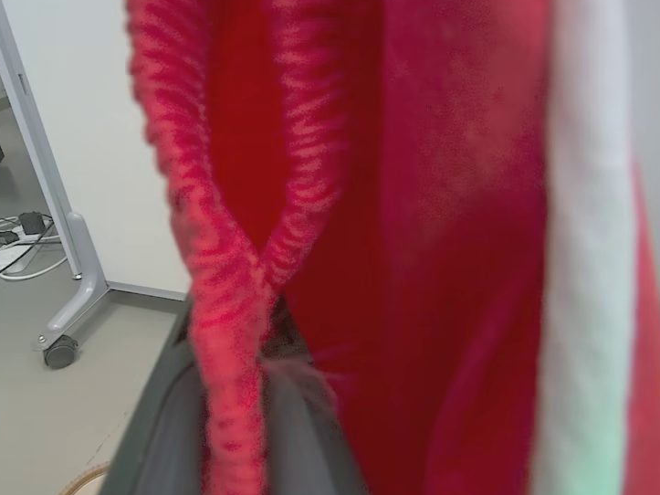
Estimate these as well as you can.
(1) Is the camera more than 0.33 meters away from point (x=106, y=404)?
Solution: Yes.
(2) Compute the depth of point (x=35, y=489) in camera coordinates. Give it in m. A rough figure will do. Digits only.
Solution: 0.57
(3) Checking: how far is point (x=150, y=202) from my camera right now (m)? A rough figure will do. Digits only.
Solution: 0.74
